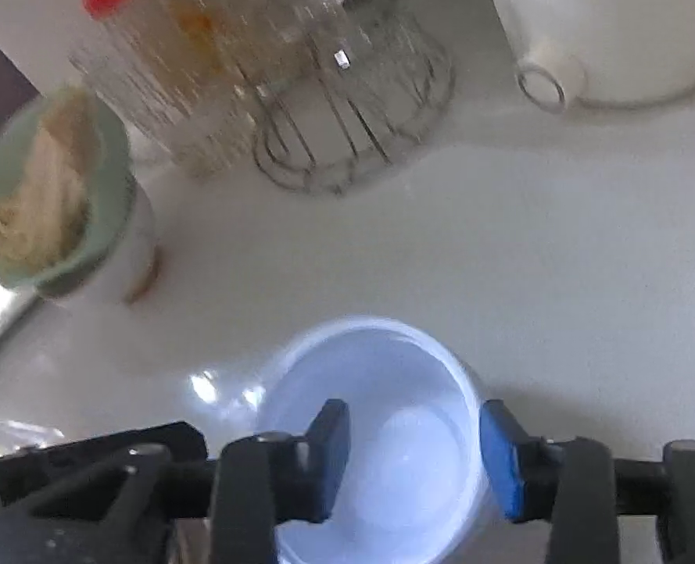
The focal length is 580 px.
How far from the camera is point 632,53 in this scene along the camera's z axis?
28.3 centimetres

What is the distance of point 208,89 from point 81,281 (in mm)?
180

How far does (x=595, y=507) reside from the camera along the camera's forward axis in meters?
0.07

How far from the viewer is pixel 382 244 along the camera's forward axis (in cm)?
36.0

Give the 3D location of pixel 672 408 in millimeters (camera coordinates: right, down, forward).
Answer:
(150, 60, 235)

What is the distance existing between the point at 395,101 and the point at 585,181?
0.534ft

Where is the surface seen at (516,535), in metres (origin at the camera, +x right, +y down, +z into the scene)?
(0.074, 0.115, 0.236)

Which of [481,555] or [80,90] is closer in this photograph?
[481,555]

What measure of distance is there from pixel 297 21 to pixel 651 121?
223 mm

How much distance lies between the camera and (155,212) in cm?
49.5

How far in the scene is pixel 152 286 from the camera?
44.8 centimetres

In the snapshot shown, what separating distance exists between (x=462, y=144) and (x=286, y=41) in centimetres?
13.4

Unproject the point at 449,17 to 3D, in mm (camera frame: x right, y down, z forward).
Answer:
(82, -223, 447)

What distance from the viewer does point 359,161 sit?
1.328 feet

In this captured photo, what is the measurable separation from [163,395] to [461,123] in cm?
27.9

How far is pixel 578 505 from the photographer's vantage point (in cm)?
7.1

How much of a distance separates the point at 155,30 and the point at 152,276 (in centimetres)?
19.9

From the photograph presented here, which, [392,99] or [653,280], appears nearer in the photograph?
[653,280]

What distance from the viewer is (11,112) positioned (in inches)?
18.30

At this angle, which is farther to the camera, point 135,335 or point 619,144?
point 135,335

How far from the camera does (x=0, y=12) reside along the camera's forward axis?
1.472 feet

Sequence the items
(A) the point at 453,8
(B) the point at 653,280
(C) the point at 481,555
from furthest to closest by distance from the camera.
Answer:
(A) the point at 453,8, (B) the point at 653,280, (C) the point at 481,555

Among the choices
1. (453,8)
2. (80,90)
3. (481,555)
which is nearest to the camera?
(481,555)
